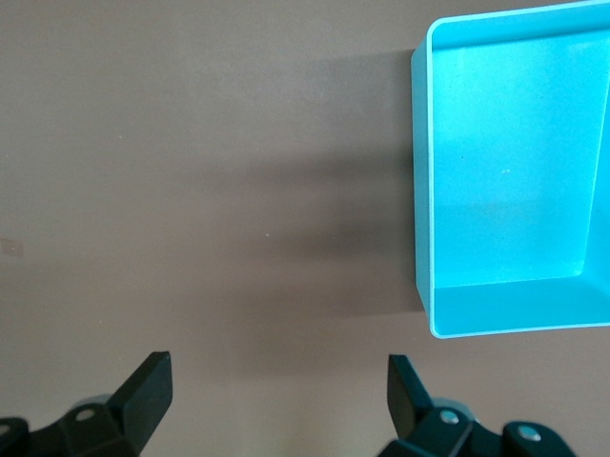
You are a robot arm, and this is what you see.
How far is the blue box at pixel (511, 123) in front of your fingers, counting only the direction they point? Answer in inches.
roughly 11 inches
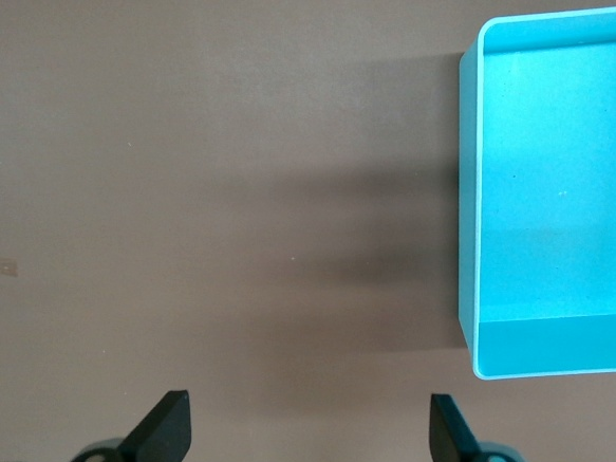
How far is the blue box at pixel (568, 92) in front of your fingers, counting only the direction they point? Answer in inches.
roughly 11 inches
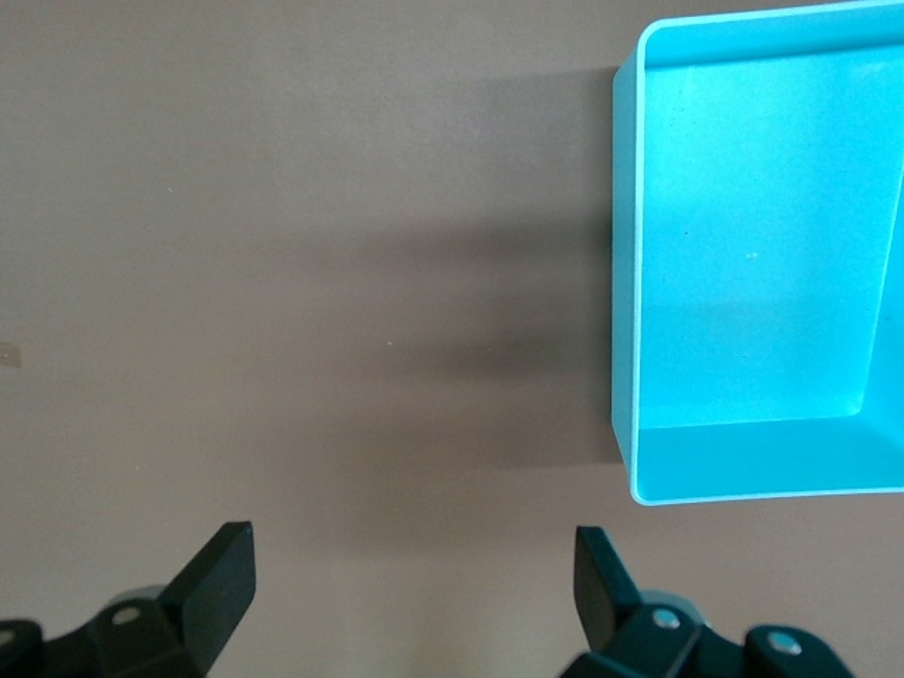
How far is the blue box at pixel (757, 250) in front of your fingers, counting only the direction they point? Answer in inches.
roughly 11 inches
